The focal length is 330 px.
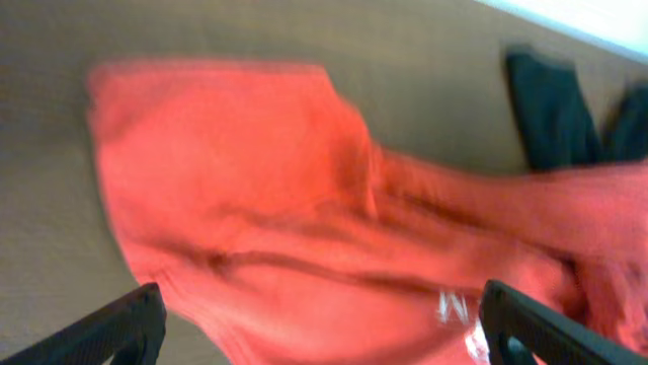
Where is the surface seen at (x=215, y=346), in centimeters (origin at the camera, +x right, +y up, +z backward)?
(-7.3, -10.7, -21.4)

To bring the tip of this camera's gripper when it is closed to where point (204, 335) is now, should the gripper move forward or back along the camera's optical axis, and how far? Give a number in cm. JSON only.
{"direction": "forward", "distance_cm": 11.8}

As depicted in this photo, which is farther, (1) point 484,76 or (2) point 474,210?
(1) point 484,76

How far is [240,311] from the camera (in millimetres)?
222

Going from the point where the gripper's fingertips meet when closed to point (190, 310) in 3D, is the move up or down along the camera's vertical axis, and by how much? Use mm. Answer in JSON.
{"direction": "down", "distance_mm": 49}

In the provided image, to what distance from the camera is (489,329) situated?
3.59 inches

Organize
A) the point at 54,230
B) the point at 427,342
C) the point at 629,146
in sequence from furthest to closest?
the point at 629,146, the point at 427,342, the point at 54,230

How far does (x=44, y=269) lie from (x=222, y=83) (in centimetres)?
17.1

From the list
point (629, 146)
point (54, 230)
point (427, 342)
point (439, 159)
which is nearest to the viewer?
point (54, 230)

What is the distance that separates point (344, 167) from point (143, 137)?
0.158m

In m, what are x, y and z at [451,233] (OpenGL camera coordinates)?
(0.116, -0.047, -0.305)

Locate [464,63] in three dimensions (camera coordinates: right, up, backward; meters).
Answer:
(0.162, 0.140, -0.382)

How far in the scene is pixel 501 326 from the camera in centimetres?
8.5

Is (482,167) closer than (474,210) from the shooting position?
No

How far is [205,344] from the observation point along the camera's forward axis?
212mm

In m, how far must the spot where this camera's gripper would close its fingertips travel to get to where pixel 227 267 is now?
0.153

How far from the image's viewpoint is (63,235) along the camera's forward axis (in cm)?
20.0

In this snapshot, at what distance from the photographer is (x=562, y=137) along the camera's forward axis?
41.4cm

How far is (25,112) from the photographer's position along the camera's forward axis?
0.211 metres

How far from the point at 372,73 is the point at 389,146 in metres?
0.077

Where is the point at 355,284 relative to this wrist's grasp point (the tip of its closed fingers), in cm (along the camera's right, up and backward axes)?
(2.5, -4.6, -16.5)

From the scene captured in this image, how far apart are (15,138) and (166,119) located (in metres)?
0.088

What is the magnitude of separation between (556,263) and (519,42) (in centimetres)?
29.1

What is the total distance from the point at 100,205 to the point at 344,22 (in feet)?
0.885

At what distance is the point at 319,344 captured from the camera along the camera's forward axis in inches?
9.42

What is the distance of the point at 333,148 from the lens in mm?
288

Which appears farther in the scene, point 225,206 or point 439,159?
point 439,159
